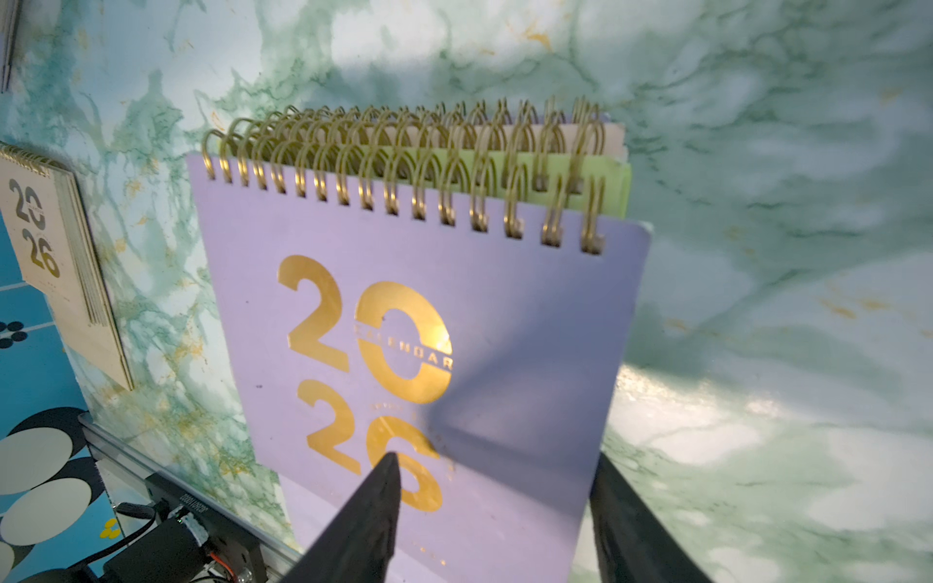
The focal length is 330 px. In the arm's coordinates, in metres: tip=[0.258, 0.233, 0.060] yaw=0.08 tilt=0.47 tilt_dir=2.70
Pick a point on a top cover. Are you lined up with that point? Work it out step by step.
Top cover: at (404, 302)
Going straight down, the gripper lands at: (486, 471)
Error right in the image ~ -0.022 m
Error up in the image ~ 0.047 m
Image right, in the arm's axes = (cos(yaw), sin(yaw)) = (cos(0.08), sin(0.08)) = (0.997, 0.080)
Image up, in the arm's axes = (-sin(yaw), cos(yaw)) = (-0.080, 0.997)
Move = error right * image right + error up * image up = -0.022 * (0.997, 0.080) + 0.047 * (-0.080, 0.997) = (-0.026, 0.045) m
Target = tip + move = (0.258, 0.233) + (-0.026, 0.045) = (0.232, 0.278) m
Length of the move = sqrt((-0.026)**2 + 0.045**2) = 0.052 m
Lined up (within 0.02 m)? 0.052 >= 0.02, so no
